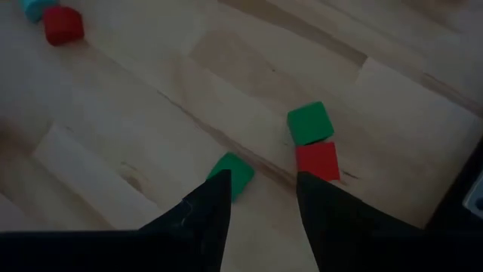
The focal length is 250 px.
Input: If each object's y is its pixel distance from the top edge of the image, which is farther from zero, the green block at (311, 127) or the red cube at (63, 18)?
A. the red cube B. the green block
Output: B
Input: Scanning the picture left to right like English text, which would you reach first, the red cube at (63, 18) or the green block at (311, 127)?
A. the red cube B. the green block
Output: A
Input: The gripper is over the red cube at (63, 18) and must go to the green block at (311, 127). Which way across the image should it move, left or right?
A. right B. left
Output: A
